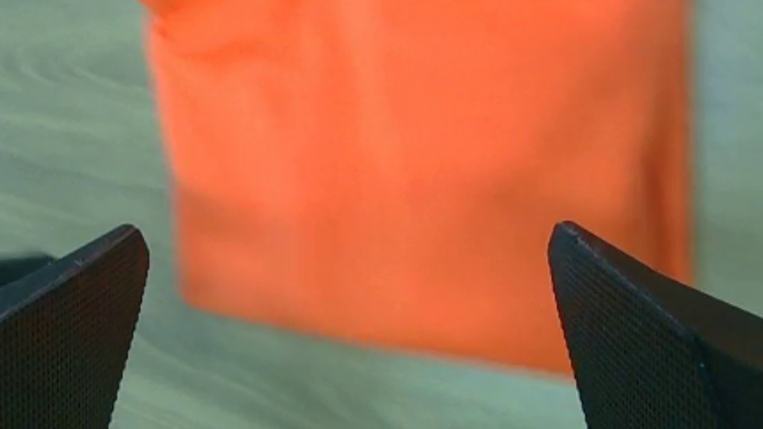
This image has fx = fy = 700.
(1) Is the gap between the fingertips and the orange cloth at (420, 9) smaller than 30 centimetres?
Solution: Yep.
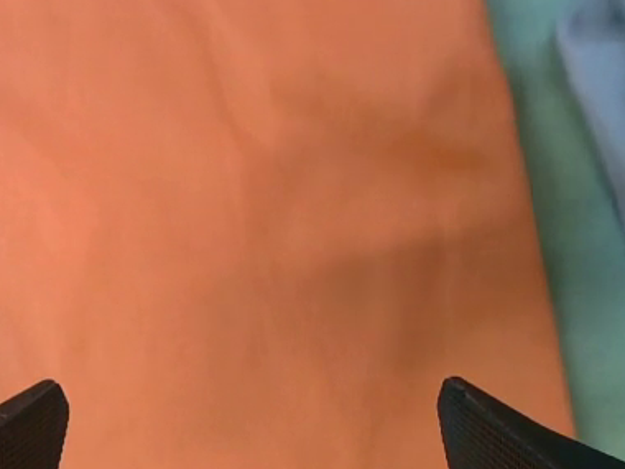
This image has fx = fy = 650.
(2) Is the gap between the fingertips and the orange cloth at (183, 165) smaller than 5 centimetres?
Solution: Nope.
